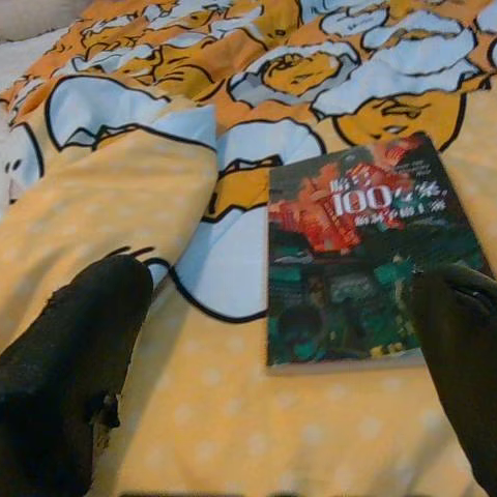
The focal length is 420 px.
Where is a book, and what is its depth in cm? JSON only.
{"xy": [363, 216], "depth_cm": 31.7}
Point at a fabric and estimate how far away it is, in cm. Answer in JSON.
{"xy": [115, 114], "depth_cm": 46.4}
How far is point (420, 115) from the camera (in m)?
0.41
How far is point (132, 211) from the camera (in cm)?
32.7
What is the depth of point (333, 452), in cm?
22.0
